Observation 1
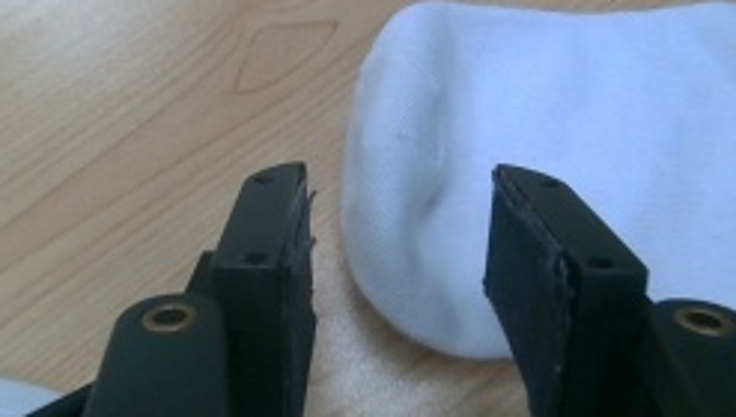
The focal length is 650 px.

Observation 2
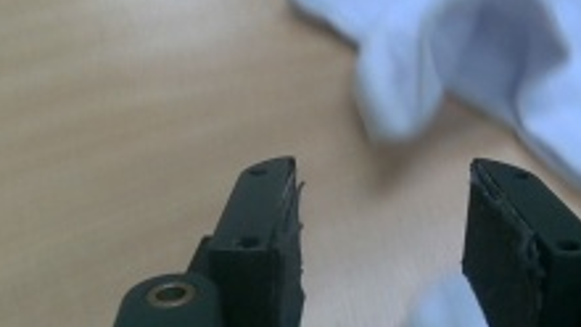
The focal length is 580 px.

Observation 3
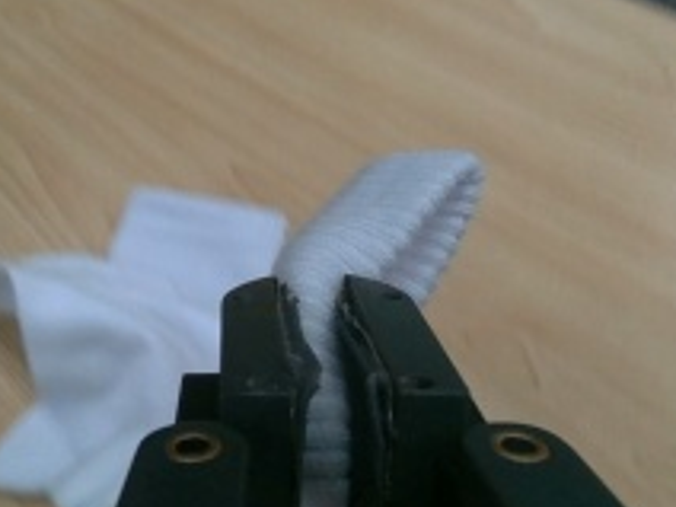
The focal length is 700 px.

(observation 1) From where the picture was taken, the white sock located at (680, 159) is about 6 inches away.
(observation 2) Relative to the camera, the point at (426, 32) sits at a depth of 8 inches.
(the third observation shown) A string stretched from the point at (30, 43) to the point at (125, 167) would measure 4 inches.
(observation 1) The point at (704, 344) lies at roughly 3 inches from the camera.
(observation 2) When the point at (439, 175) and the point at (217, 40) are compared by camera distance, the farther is the point at (217, 40).
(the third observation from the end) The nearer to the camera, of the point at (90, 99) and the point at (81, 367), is the point at (81, 367).
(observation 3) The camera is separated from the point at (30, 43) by 14 inches.
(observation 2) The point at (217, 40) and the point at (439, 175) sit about 4 inches from each other.
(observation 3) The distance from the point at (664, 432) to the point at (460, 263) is 4 inches.
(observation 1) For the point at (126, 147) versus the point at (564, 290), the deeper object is the point at (126, 147).
